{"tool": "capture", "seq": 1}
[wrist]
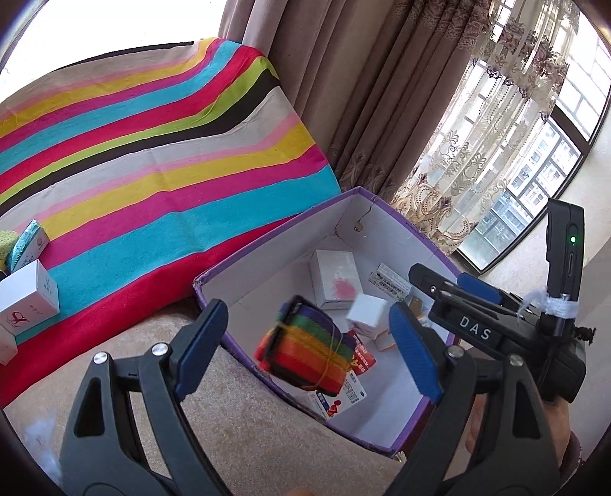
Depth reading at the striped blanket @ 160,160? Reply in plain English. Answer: The distance between the lens and the striped blanket @ 160,160 is 283mm.
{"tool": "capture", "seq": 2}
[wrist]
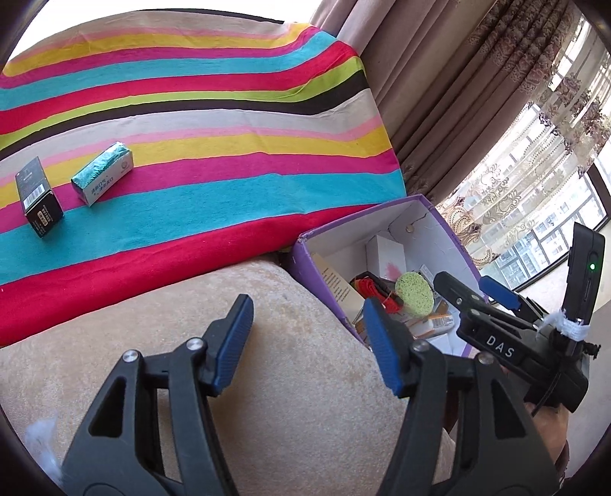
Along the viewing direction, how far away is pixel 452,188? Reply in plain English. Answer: From the viewpoint of this photo, pixel 452,188 is 829mm away.
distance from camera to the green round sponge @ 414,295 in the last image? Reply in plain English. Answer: In camera coordinates, the green round sponge @ 414,295 in the last image has a depth of 332mm.
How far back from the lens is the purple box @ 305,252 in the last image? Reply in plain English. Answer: The distance from the camera to the purple box @ 305,252 in the last image is 223mm.
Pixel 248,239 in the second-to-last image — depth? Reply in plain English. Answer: The picture puts pixel 248,239 in the second-to-last image at a depth of 240mm.
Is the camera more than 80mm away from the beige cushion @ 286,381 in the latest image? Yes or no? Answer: Yes.
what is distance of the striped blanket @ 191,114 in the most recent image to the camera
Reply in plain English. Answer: Relative to the camera, the striped blanket @ 191,114 in the most recent image sits at a depth of 287mm.
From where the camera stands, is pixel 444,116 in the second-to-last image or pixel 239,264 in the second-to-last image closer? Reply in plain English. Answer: From the camera's viewpoint, the closer of pixel 444,116 in the second-to-last image and pixel 239,264 in the second-to-last image is pixel 239,264 in the second-to-last image.
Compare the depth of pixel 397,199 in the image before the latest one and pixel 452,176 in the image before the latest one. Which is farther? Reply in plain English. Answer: Looking at pixel 397,199 in the image before the latest one and pixel 452,176 in the image before the latest one, the one further back is pixel 397,199 in the image before the latest one.
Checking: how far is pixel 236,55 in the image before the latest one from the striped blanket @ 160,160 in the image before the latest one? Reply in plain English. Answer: The distance separating pixel 236,55 in the image before the latest one and the striped blanket @ 160,160 in the image before the latest one is roughly 276mm.
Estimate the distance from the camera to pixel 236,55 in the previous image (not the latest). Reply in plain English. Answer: From the lens, pixel 236,55 in the previous image (not the latest) is about 352mm away.
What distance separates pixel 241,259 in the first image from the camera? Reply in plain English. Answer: Looking through the camera, pixel 241,259 in the first image is about 230mm away.
